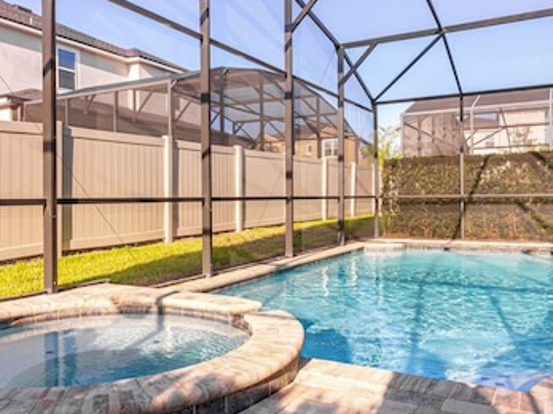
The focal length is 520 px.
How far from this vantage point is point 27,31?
8.72 metres

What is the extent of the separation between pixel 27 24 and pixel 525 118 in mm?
15088

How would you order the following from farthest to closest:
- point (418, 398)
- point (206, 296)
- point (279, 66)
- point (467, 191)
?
point (467, 191)
point (279, 66)
point (206, 296)
point (418, 398)

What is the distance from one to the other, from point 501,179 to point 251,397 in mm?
11054

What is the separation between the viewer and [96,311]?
446 centimetres

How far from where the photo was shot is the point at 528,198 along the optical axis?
1193 cm

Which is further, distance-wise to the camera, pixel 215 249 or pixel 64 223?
pixel 215 249

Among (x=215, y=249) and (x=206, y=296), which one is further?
(x=215, y=249)

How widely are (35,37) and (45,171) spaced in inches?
229

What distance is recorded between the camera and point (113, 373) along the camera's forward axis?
3.49 metres

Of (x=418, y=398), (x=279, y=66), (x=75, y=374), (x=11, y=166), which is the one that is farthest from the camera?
(x=279, y=66)

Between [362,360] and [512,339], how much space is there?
1637mm

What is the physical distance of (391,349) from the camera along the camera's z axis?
481cm

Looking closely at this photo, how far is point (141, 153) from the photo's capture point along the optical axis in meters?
8.91

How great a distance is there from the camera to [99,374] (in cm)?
346

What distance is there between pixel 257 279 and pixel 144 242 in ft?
9.24

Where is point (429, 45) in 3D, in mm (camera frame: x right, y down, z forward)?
(3076, -3268, 10772)

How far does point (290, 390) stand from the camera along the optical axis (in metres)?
2.90

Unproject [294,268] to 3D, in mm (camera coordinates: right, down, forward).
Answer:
(259, 950, 8084)

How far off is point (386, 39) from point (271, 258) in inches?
208

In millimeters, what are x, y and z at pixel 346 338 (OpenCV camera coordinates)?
(680, 1290, 5152)

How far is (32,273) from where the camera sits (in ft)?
20.3

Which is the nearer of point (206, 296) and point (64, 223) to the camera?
point (206, 296)
